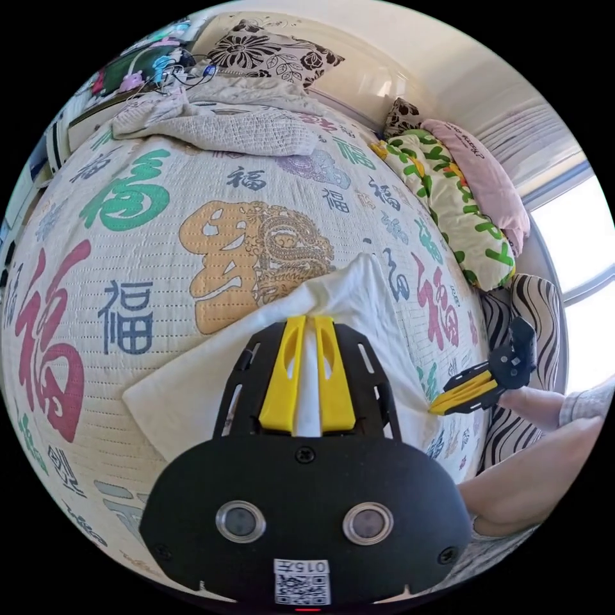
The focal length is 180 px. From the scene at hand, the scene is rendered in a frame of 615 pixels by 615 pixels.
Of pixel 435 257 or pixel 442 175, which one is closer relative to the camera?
pixel 435 257

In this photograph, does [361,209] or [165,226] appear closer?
[165,226]

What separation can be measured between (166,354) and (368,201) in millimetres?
402

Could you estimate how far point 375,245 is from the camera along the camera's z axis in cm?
26.9

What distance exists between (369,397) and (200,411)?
0.408 feet

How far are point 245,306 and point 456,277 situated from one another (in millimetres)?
631

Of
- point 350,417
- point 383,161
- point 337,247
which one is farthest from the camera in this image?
point 383,161

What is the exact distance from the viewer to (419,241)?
0.368 metres

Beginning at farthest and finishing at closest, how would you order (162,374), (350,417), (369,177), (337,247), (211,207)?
(369,177)
(337,247)
(211,207)
(162,374)
(350,417)

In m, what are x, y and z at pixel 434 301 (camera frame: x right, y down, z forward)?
(0.253, -0.024, 0.313)

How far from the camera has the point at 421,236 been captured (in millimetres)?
386

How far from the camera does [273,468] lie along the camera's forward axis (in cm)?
4.1

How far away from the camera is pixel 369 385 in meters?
0.073

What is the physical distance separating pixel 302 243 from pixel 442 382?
1.110 feet

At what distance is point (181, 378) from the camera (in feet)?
0.366

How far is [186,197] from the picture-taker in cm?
15.4

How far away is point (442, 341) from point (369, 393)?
32.3 centimetres

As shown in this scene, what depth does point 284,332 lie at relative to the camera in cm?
10.6

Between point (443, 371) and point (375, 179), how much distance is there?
48.2cm

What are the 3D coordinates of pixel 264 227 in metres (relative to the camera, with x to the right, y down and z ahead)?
(-0.052, -0.098, 0.188)

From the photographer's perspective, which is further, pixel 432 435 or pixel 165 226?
pixel 432 435

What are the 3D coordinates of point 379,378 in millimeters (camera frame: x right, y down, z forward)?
(32, 30, 76)

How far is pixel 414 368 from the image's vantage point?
9.06 inches
